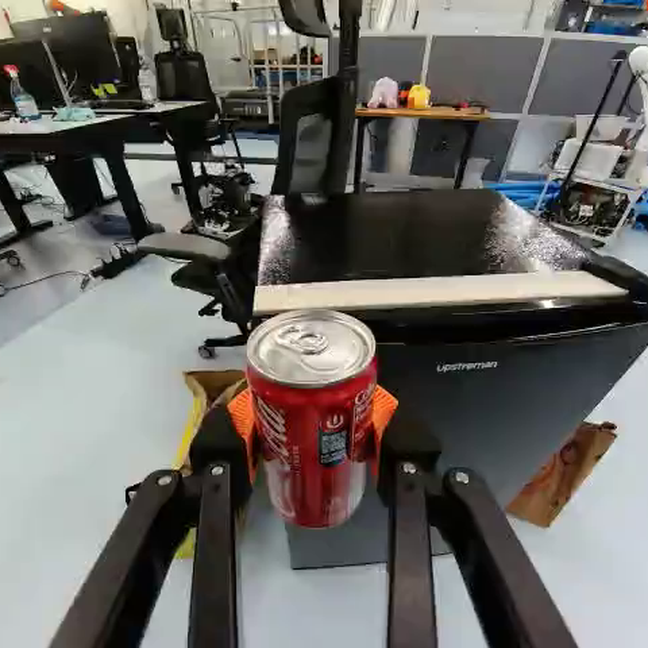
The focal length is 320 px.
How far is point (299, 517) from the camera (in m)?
0.17
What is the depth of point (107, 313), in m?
1.75
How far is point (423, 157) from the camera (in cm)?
305.9
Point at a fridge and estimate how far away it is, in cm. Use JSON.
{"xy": [465, 425], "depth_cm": 46.0}
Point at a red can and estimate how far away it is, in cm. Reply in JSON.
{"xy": [311, 473], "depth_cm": 15.0}
